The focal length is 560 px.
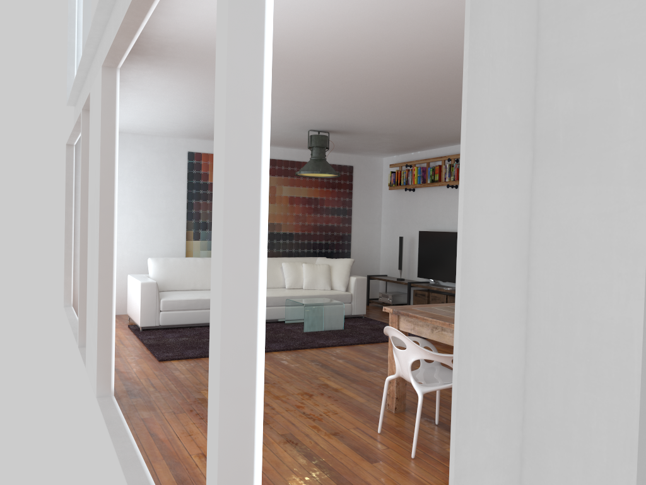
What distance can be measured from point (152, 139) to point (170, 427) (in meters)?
5.25

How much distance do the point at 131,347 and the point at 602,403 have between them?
18.9 ft

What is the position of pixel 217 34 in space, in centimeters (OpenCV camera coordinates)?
(-24, -48, 129)

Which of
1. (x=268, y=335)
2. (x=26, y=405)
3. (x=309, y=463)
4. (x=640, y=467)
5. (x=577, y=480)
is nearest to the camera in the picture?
(x=640, y=467)

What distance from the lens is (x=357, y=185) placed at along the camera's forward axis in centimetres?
942

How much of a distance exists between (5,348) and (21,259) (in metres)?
1.31

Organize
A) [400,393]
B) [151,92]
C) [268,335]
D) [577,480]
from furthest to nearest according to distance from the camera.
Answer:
[268,335], [151,92], [400,393], [577,480]

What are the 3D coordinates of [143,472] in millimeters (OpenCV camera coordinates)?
(-806, 1030, 2514)

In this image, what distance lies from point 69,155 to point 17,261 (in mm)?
2152

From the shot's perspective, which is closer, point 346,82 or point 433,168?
point 346,82

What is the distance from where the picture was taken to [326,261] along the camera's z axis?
8143 millimetres

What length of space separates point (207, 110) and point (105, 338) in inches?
125

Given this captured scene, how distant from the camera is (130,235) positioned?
7.76 metres

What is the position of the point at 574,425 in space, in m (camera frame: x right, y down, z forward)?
(0.25, 0.18, 0.55)

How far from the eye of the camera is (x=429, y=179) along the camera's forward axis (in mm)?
8229

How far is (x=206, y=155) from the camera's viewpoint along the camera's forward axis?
820 cm

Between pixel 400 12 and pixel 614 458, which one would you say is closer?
pixel 614 458

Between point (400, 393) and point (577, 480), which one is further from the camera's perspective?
point (400, 393)

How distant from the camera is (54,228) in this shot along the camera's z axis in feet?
28.4

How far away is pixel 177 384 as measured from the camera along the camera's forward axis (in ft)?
14.6

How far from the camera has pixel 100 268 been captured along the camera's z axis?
11.6 ft

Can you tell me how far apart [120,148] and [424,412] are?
18.6ft

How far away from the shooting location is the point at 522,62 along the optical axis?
58 centimetres
